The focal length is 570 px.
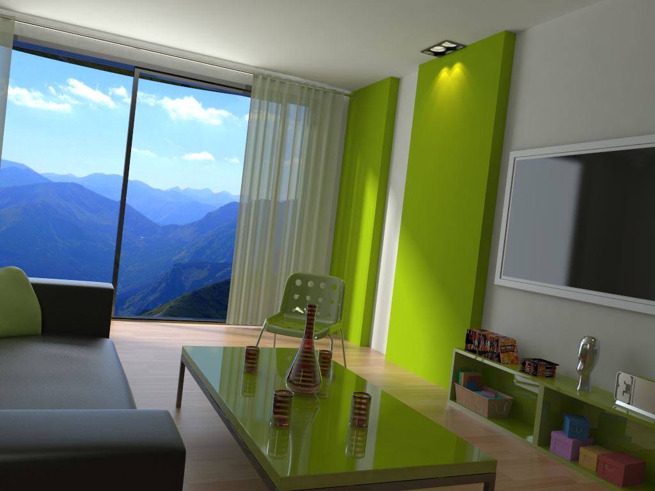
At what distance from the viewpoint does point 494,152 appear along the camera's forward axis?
4.05 meters

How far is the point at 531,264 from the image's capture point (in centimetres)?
367

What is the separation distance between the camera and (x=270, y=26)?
448cm

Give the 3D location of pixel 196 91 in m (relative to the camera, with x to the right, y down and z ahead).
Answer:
(-2.67, -3.15, 11.58)

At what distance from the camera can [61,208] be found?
10.8m

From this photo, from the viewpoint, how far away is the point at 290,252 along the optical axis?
6.01 m

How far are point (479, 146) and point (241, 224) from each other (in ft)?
8.58

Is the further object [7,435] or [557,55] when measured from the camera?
[557,55]

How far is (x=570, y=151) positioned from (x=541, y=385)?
142cm

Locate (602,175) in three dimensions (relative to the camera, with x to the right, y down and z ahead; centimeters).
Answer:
(157, -40, 324)

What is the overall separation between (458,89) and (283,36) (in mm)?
1502

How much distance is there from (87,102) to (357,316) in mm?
7920

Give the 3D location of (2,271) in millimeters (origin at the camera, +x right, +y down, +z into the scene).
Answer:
(-1676, 133, 2922)

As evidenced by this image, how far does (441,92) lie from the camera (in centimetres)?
467

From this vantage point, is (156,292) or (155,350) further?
(156,292)

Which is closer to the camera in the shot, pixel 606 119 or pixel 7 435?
pixel 7 435

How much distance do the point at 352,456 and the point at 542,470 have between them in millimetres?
1466

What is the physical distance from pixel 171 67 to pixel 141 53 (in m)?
0.30

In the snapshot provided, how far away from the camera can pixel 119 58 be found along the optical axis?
5.30 metres

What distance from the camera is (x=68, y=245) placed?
35.6ft

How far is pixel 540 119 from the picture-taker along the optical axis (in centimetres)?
376

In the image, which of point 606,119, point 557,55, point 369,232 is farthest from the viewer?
point 369,232

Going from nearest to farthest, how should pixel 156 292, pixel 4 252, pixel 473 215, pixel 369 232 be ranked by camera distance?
1. pixel 473 215
2. pixel 369 232
3. pixel 4 252
4. pixel 156 292
